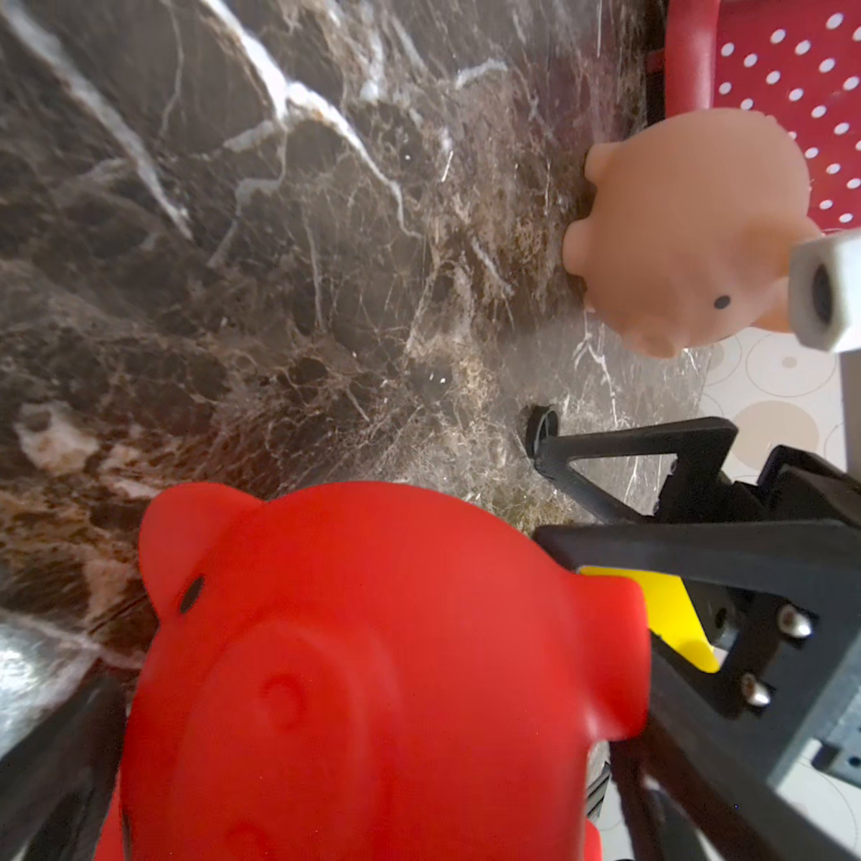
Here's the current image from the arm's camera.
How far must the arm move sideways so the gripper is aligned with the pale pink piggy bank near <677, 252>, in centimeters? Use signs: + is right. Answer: 15.5
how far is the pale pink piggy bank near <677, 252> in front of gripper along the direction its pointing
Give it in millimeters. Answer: 185
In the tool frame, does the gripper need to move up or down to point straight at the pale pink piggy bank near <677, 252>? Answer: up
